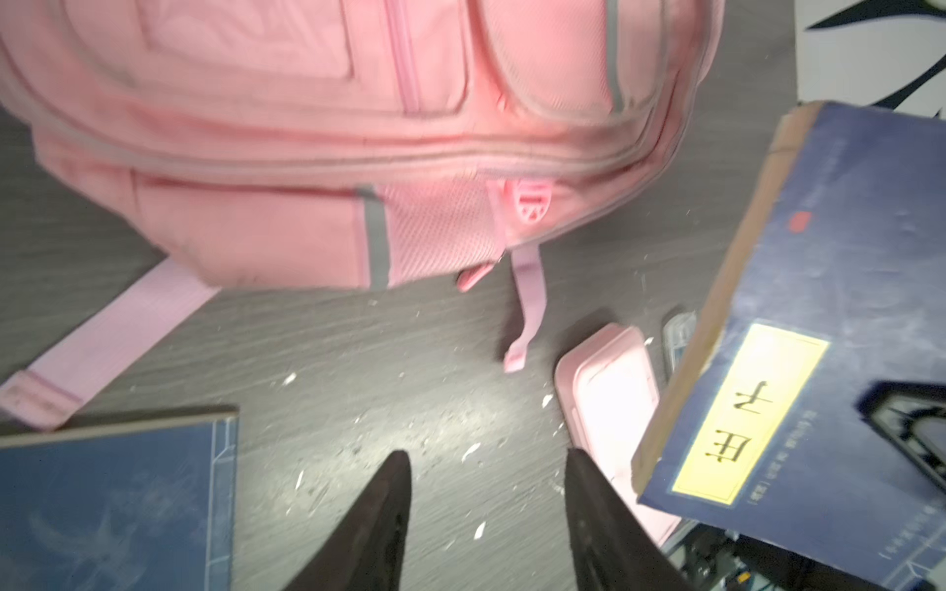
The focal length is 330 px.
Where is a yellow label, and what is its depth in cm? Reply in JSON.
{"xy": [780, 355], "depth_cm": 13.7}
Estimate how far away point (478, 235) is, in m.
0.201
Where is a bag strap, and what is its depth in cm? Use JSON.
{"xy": [139, 316], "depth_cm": 16.2}
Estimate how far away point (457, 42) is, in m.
0.181
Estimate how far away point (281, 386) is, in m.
0.191
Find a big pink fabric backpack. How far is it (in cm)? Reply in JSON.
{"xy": [353, 144], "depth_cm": 15.8}
